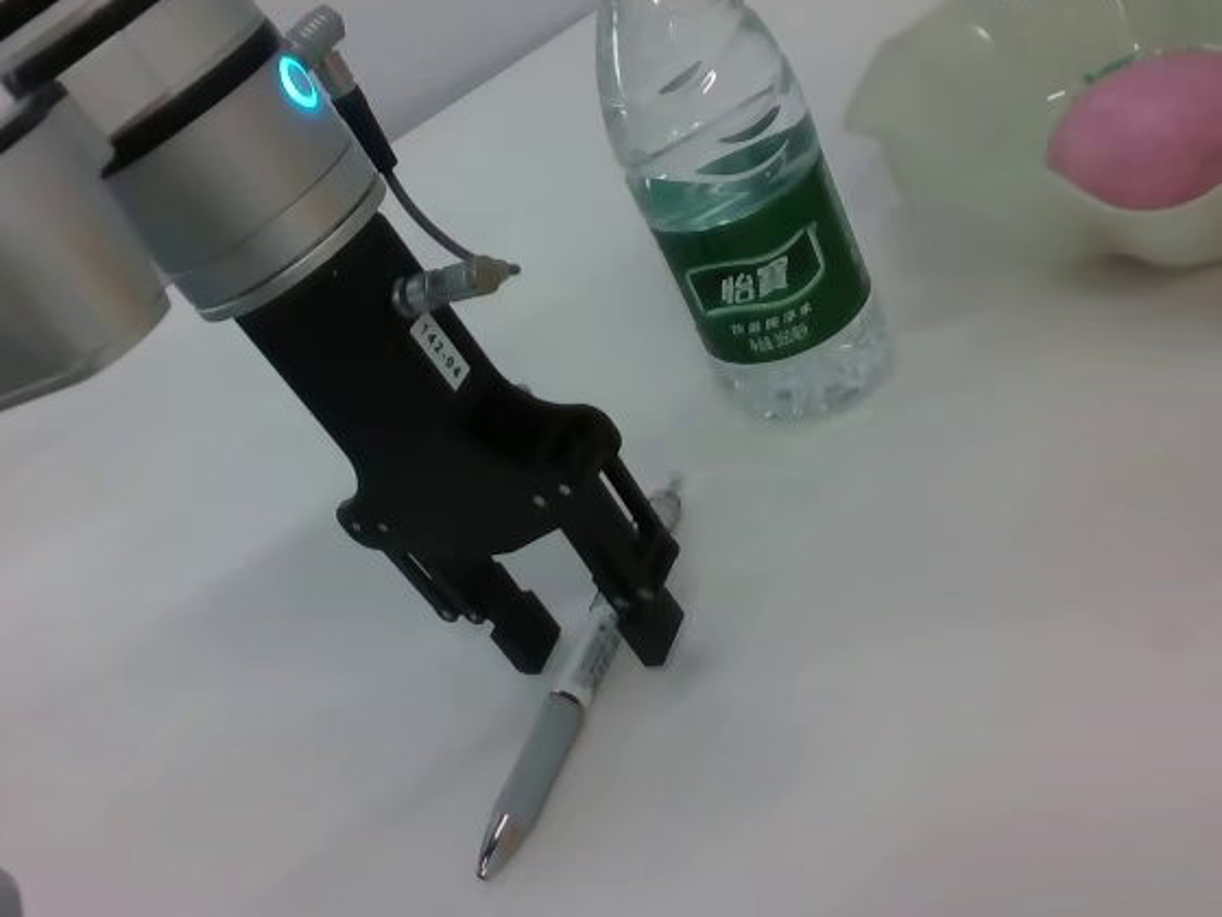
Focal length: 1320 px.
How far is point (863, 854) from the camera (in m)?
0.306
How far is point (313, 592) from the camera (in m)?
0.491
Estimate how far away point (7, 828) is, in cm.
46.0
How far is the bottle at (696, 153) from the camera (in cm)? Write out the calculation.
Physical size: about 5.8 cm
Edge pixels: (626, 182), (808, 109)
Size in the image = sqrt((808 - 626)^2 + (182 - 109)^2) = 196 px
Distance = focal length * physical size / size in the image = 1320 * 5.8 / 196 = 39.1 cm
